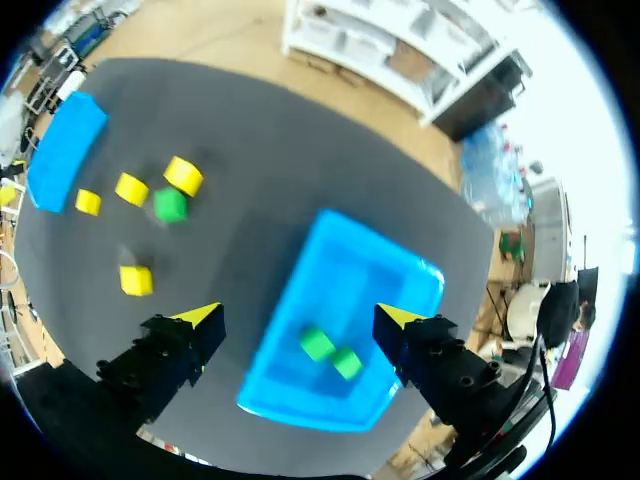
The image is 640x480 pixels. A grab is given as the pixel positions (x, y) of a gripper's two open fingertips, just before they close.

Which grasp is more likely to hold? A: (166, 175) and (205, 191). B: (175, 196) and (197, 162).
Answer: A

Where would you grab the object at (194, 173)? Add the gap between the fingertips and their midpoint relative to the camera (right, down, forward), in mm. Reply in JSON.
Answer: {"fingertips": [[163, 172], [214, 184]], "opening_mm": 84, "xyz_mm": [-156, -72, 238]}

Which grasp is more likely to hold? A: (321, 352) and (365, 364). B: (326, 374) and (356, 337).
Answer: B

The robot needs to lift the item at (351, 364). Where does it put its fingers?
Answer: [[326, 370], [360, 347]]

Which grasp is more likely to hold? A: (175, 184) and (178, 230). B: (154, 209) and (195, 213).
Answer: B

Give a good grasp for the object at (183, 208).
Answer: [[154, 196], [196, 220]]

